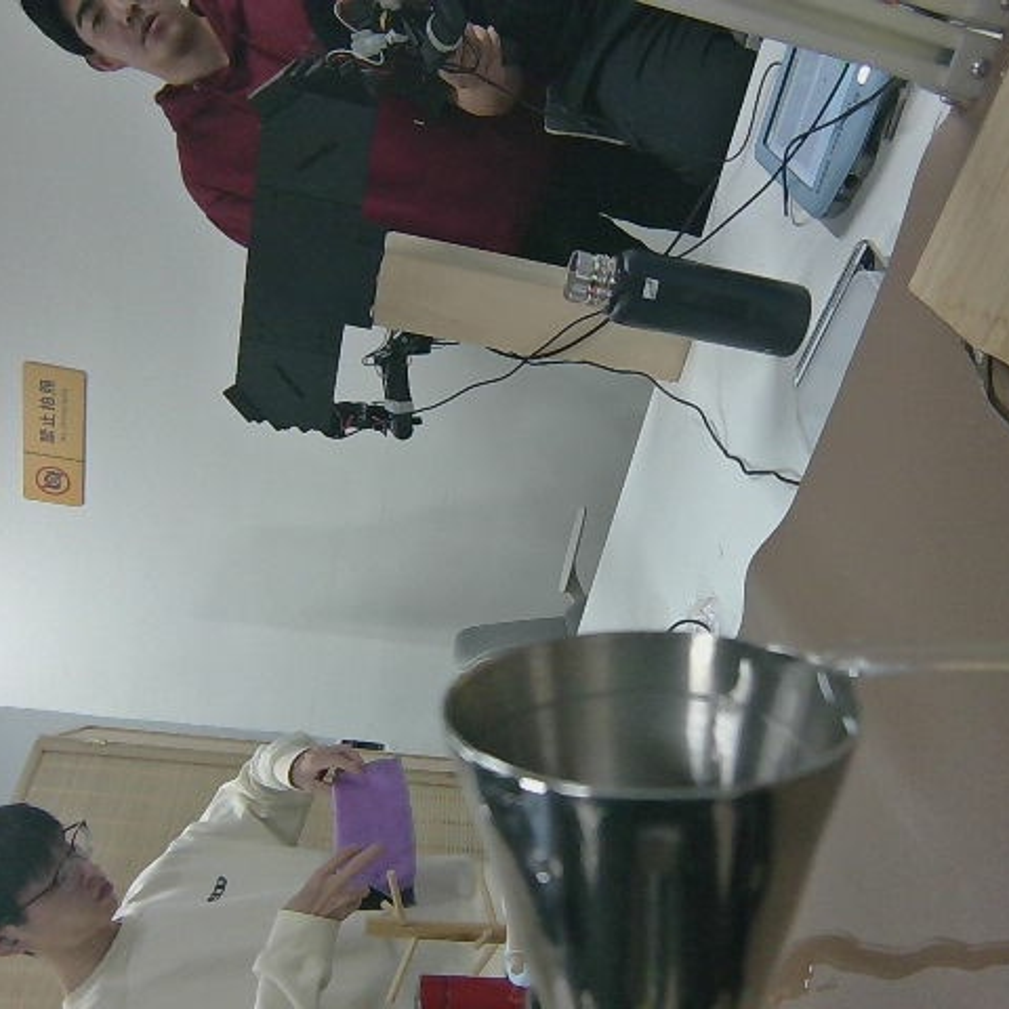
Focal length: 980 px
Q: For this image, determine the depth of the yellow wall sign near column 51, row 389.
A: Estimated at 251 cm.
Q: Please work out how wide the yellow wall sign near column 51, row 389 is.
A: Probably around 15 cm.
